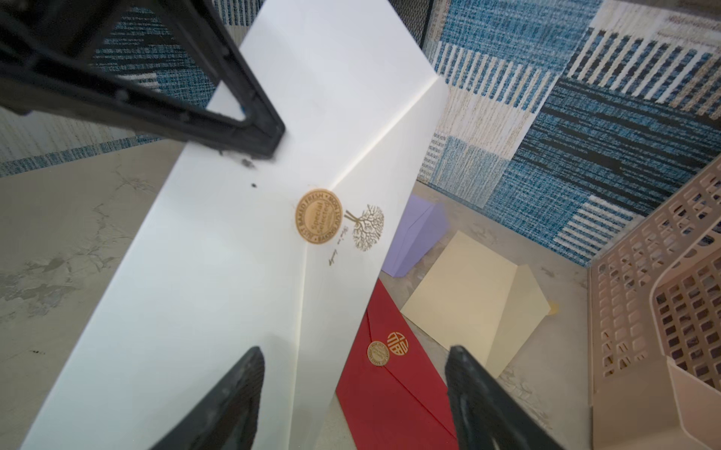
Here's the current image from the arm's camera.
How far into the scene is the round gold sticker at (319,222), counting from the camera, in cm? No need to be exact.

13 cm

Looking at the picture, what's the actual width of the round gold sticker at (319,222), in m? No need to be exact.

0.03 m

